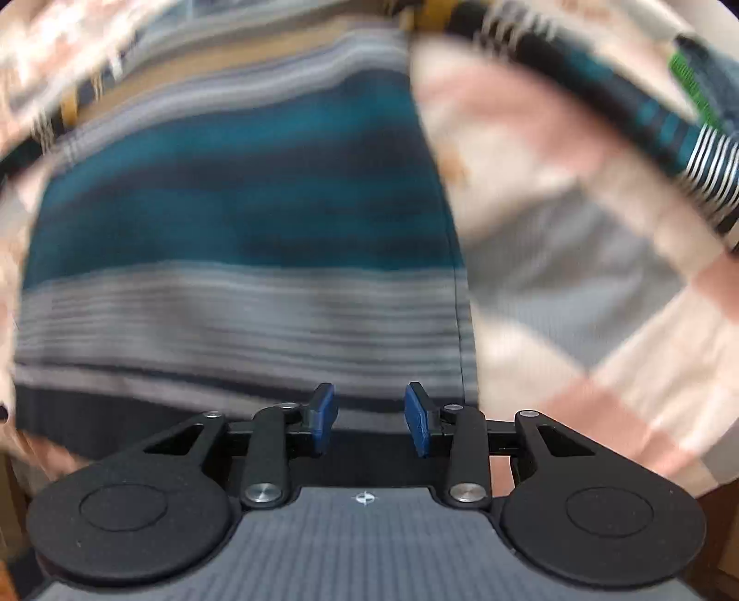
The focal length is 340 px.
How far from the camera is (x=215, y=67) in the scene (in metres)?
0.269

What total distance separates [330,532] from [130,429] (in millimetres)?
233

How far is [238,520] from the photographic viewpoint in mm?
50

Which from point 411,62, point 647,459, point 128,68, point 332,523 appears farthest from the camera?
point 128,68

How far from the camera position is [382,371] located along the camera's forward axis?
19.8cm

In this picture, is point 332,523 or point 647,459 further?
point 647,459

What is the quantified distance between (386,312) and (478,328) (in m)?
0.057

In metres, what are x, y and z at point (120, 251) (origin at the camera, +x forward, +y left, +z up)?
(0.223, 0.199, 0.050)

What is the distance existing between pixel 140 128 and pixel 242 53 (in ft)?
0.432

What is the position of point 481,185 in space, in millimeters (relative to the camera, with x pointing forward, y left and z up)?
(217, -78, 88)

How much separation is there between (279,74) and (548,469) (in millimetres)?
335

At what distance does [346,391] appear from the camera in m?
0.196

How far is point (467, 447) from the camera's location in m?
0.073

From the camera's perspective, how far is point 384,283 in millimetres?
206

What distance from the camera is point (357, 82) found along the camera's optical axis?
231 mm

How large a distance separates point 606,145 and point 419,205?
7.51 inches

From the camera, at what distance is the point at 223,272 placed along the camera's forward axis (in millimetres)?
214

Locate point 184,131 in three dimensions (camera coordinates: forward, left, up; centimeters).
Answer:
(24.2, 16.2, 16.1)

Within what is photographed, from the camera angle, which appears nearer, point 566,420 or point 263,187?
point 566,420

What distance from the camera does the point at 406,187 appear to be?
0.212 metres

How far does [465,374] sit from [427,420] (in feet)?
0.344

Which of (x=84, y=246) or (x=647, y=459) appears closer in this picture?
(x=647, y=459)

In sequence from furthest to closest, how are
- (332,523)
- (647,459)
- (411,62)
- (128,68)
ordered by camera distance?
(128,68) → (411,62) → (647,459) → (332,523)
